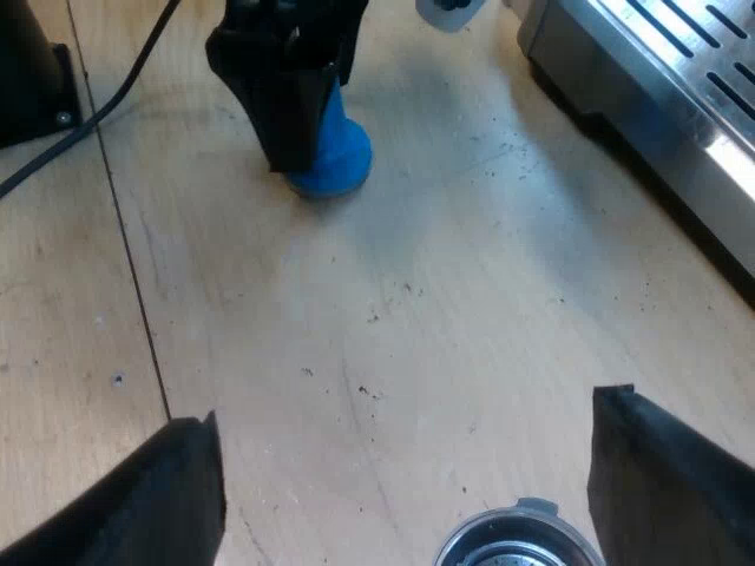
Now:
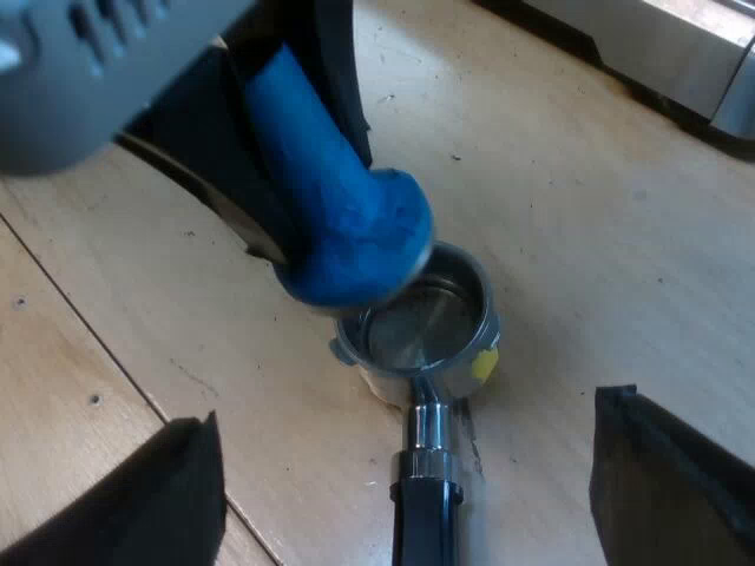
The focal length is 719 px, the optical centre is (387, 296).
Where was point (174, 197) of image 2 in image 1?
[305, 324]
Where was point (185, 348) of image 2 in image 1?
[260, 504]
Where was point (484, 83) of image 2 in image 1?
[668, 324]
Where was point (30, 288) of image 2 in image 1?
[133, 368]
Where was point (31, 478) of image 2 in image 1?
out of view
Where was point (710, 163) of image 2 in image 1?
out of view
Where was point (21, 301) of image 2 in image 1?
[119, 378]
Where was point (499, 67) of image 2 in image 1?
[690, 313]
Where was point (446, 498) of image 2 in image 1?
out of view
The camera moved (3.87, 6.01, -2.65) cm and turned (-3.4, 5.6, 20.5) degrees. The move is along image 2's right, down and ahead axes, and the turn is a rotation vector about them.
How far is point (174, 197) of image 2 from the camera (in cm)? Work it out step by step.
Match in image 1: (305, 324)
Lens distortion: small
With the camera's turn undone = (305, 324) rotated by (3.4, -5.6, -20.5) degrees = (242, 322)
Parallax in y = 322 - 197 = 125 px
Pixels from centre = 322 - 296 = 26 px
Depth = (focal length * move down - pixels from centre * move ahead) / parallax = (719 * 6.01 - 26 * (-2.65)) / 125 = (4321.19 - (-68.9)) / 125 = 4390.09 / 125 = 35.1 cm
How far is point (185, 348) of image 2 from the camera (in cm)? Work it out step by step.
Match in image 1: (260, 504)
Lens distortion: small
With the camera's turn undone = (260, 504) rotated by (3.4, -5.6, -20.5) degrees = (265, 506)
Parallax in y = 506 - 348 = 158 px
Pixels from centre = 506 - 296 = 210 px
Depth = (focal length * move down - pixels from centre * move ahead) / parallax = (719 * 6.01 - 210 * (-2.65)) / 158 = (4321.19 - (-556.5)) / 158 = 4877.69 / 158 = 30.9 cm
